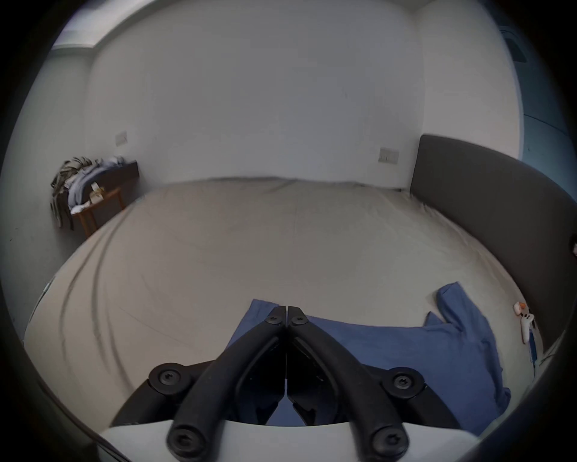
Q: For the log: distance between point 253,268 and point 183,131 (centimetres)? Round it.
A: ~114 centimeters
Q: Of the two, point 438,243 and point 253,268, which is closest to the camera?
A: point 253,268
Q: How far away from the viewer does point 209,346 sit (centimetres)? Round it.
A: ~24 centimeters
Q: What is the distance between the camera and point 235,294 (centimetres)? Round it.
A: ~34 centimeters
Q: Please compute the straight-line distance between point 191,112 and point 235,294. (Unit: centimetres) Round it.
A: ~120 centimeters
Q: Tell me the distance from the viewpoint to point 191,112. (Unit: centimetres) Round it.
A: ~85 centimeters
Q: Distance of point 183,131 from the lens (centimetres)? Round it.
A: ~91 centimeters
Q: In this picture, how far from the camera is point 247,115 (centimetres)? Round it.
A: ~90 centimeters
